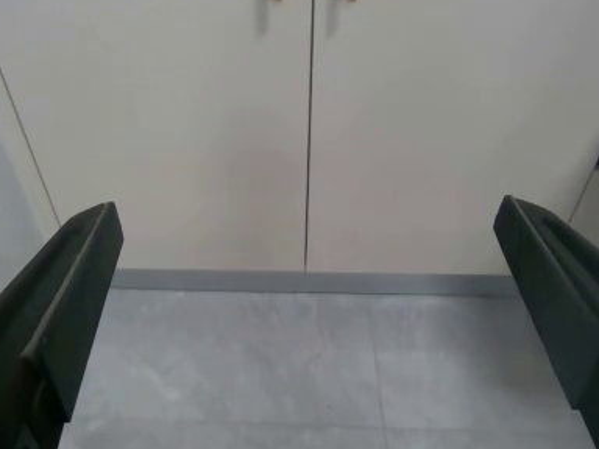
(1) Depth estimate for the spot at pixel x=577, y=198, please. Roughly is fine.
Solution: Close to 77 cm.
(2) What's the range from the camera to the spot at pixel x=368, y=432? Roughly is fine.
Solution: Its depth is about 75 cm.
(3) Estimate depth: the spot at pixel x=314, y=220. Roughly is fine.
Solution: Close to 79 cm.
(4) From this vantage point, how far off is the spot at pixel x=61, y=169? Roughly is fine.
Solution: 72 cm, roughly.
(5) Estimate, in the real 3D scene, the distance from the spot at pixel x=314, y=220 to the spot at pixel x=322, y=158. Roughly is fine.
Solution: ~12 cm
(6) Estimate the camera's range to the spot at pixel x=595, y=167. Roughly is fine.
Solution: I'd estimate 73 cm.
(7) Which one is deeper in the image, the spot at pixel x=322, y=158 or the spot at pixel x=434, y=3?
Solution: The spot at pixel x=322, y=158 is farther.
